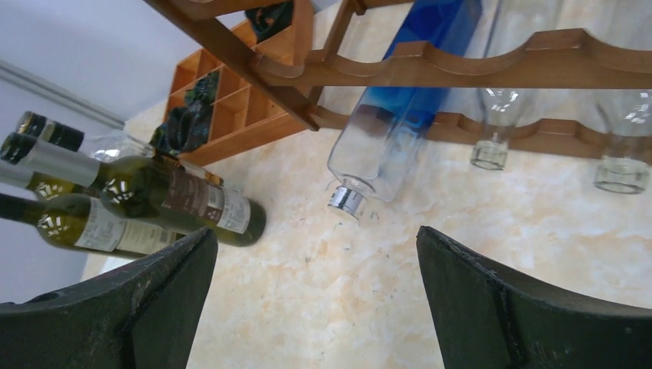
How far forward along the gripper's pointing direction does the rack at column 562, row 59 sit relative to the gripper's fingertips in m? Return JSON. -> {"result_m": 0.102}
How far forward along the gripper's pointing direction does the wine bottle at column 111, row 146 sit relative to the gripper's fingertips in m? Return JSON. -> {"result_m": 0.207}
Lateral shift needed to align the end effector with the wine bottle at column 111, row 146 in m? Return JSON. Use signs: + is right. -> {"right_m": -0.248}
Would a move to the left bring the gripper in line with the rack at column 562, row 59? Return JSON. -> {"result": false}
